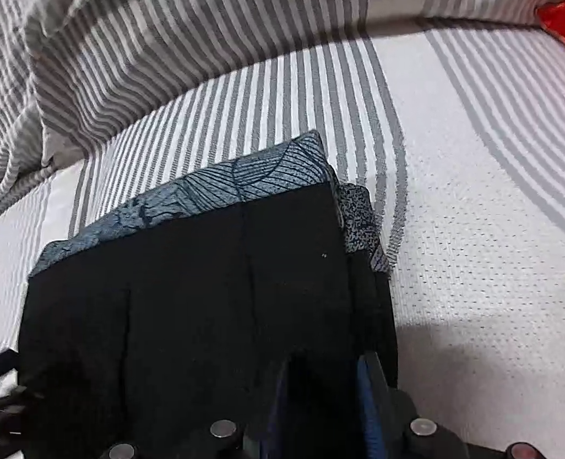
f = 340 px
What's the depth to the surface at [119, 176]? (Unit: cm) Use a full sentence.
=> From the look of it, the surface at [119, 176] is 34.4 centimeters from the camera.
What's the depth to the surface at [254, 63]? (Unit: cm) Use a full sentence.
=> From the look of it, the surface at [254, 63] is 34.3 centimeters from the camera.
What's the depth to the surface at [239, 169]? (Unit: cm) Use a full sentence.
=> From the look of it, the surface at [239, 169] is 17.0 centimeters from the camera.
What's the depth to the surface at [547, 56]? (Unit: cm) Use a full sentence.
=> From the look of it, the surface at [547, 56] is 22.5 centimeters from the camera.
